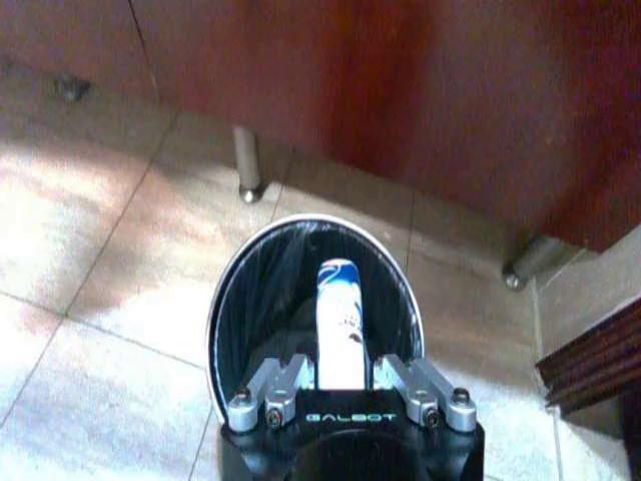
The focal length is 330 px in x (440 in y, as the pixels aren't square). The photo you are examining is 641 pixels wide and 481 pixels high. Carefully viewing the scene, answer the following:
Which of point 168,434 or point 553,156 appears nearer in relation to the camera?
point 553,156

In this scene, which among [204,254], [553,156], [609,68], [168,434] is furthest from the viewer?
[204,254]

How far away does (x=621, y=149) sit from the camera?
1.407 ft

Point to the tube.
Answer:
[338,302]

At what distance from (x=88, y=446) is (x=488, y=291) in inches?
31.82

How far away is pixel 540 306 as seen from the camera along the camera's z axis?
0.714 meters

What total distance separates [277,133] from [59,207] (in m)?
0.541

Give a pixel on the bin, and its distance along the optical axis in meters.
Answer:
(233, 302), 0.402 meters

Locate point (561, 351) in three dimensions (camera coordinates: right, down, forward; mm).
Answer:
(443, 144, 605)

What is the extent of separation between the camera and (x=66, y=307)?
64.0cm

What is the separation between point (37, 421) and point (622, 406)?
0.976m

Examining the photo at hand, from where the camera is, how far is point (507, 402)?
63.5cm

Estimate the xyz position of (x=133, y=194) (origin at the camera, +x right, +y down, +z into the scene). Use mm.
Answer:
(-443, -92, 761)

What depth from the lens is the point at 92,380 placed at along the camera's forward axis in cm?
59.1

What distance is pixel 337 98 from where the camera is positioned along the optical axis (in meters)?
0.488

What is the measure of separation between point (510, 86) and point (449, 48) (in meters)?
0.088

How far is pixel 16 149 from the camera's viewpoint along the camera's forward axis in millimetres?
776

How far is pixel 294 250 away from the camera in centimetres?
44.7

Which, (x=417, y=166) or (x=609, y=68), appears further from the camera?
(x=417, y=166)
